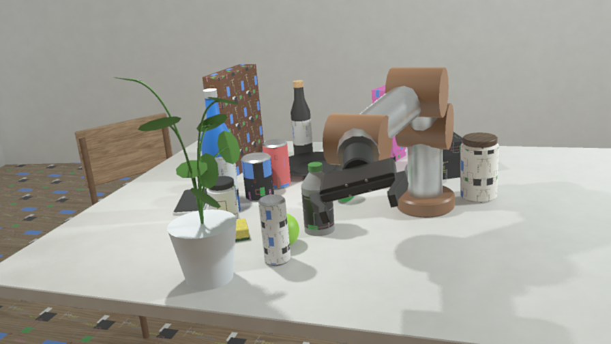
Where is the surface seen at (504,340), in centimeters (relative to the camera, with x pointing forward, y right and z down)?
(89.1, 30.0, 25.5)

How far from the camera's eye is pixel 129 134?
2686 mm

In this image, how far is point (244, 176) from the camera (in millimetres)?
1483

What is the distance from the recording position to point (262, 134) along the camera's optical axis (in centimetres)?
180.1

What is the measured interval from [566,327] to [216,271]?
1.951ft

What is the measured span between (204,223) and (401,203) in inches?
18.89

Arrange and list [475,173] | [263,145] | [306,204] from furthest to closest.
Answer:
[263,145] > [475,173] > [306,204]

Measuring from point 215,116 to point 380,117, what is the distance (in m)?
0.310

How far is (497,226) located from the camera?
1.261 metres

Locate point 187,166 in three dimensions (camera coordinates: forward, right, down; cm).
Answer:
(107.4, -21.5, -1.1)

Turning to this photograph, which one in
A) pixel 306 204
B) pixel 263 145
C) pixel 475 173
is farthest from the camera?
pixel 263 145

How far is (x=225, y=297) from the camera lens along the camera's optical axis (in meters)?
1.066

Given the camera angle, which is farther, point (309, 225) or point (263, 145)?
point (263, 145)

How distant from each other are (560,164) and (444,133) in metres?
0.511

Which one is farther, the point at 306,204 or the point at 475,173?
the point at 475,173

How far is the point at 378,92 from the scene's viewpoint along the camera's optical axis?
1654 mm

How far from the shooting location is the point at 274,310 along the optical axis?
1.014 meters

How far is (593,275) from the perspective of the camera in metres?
1.047

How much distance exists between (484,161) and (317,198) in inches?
21.50

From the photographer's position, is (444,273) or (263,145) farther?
(263,145)

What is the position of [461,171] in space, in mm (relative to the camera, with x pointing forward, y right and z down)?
(1395, 368, -1)

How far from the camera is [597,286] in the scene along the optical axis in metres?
1.013

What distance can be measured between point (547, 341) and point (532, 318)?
6.1 centimetres
